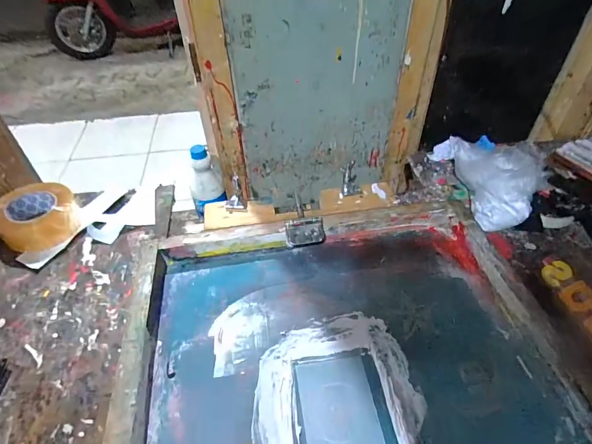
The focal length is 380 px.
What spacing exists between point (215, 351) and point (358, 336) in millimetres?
196

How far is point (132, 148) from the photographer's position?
1.812 meters

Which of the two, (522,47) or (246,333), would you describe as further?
(522,47)

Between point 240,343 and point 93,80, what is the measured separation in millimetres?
2396

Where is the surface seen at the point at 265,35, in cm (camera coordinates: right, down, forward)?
(-4.8, -29.2, 59.4)

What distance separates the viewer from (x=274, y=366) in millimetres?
491

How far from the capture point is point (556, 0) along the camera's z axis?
72.9cm

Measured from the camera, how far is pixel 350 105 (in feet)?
2.288

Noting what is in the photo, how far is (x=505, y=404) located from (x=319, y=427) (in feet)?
0.733

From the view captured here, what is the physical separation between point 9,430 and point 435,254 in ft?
2.045

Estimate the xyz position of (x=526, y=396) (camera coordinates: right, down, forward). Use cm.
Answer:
(27.8, 21.0, 45.1)

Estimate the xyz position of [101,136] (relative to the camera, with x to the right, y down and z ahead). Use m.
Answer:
(-0.932, -0.409, 1.841)

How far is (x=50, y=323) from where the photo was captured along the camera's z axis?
0.556 metres

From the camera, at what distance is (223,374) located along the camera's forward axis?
48.8 cm

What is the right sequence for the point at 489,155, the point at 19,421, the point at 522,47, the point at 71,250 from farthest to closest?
the point at 522,47
the point at 489,155
the point at 71,250
the point at 19,421

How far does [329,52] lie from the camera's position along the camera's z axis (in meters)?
0.624

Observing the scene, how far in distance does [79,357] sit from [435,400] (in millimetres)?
467

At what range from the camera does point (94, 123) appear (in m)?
1.942

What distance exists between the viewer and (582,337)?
0.475 meters

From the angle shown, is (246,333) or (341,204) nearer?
(246,333)

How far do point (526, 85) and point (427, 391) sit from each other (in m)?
0.727

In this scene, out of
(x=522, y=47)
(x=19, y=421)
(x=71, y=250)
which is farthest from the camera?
(x=522, y=47)
